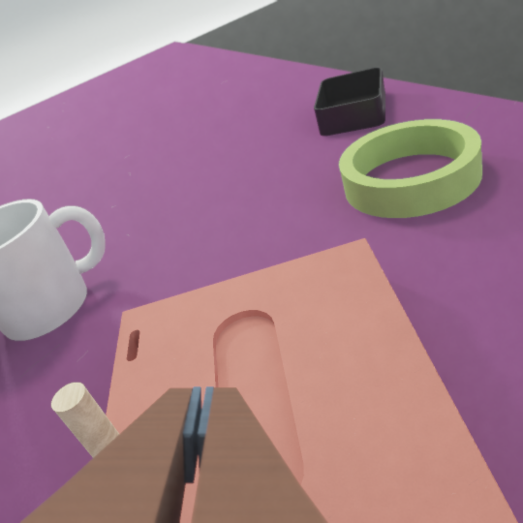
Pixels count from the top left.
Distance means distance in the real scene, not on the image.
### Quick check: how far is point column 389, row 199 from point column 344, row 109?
Roughly 15.3 centimeters

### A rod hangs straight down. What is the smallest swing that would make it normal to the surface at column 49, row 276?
Roughly 88°

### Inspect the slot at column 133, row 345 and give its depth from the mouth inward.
Roughly 1.0 centimeters

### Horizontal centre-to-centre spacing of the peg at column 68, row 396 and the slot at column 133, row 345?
Roughly 9.4 centimeters

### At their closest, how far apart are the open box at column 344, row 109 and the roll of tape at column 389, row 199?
Roughly 5.8 centimeters

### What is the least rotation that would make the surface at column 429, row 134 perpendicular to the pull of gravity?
Roughly 90°

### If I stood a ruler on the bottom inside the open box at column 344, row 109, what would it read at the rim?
Roughly 2.5 centimeters

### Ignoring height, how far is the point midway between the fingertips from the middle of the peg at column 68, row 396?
Roughly 6.5 centimeters

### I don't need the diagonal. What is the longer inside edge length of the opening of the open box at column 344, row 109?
Roughly 7.6 centimeters

